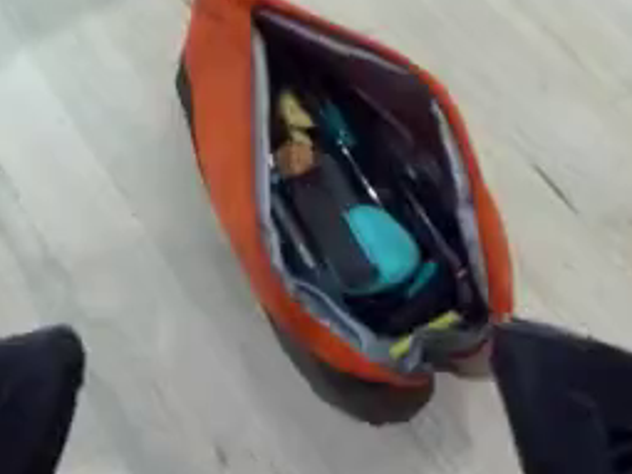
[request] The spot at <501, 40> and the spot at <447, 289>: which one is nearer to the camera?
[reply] the spot at <447, 289>
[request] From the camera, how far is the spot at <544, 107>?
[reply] 18.9 inches
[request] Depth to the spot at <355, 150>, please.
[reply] 17.3 inches
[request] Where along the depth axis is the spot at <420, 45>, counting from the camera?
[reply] 19.8 inches
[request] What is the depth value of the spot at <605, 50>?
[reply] 19.4 inches
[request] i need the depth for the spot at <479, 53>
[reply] 19.6 inches
